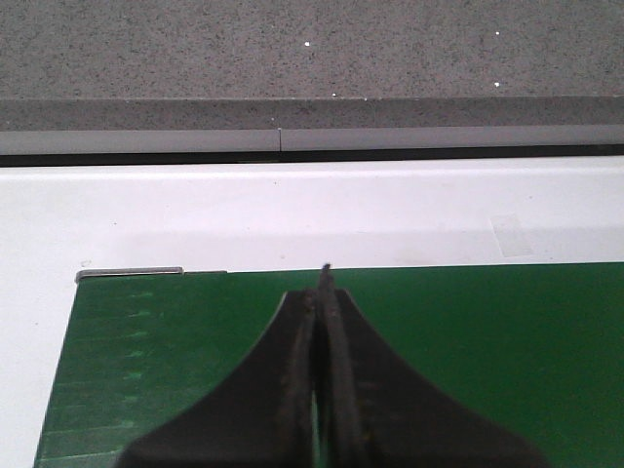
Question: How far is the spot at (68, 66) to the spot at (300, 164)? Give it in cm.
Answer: Roughly 24.1 cm.

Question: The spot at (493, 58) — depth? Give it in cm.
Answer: Roughly 48.2 cm.

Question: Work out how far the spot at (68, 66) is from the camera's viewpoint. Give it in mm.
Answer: Roughly 451 mm.

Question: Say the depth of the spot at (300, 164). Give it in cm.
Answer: Roughly 51.9 cm.

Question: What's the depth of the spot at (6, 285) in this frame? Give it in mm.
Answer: Roughly 425 mm.

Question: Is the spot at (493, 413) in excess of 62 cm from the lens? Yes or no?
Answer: No.

